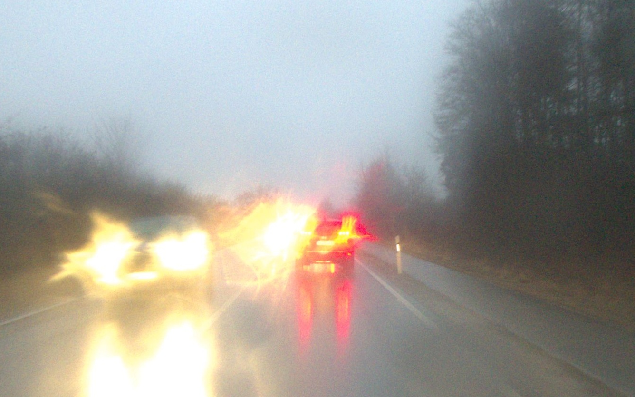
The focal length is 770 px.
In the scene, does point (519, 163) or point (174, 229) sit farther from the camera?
point (519, 163)

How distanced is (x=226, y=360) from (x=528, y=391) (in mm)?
3198

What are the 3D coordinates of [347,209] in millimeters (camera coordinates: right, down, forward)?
(854, 311, 21874)

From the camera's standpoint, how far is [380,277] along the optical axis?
822 inches

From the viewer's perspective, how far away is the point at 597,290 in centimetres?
1870

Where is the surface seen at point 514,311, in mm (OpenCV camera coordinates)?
(3815, 2079, 14728)

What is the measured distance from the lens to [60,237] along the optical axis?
28646 mm

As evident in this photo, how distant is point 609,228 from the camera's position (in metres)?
31.8

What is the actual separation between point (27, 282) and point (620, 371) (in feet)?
66.5

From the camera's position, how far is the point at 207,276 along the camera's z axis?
15.6 metres

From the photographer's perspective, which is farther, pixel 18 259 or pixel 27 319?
pixel 18 259

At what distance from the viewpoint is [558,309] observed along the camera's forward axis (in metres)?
14.9

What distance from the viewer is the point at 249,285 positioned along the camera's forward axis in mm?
17686

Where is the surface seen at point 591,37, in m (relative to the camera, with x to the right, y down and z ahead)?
(6.75, -3.79, 18.89)

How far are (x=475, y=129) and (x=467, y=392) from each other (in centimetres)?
2540

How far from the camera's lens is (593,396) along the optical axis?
727 centimetres

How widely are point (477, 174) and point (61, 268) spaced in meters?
16.8

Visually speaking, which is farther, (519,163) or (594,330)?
(519,163)

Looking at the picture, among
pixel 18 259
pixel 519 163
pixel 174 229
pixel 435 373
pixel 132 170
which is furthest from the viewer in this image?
pixel 132 170

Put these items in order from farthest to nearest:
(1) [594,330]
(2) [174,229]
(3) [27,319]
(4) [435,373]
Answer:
(2) [174,229] → (3) [27,319] → (1) [594,330] → (4) [435,373]

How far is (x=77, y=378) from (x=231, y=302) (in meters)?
6.88

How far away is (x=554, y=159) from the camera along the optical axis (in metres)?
27.5

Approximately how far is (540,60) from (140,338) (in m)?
14.5
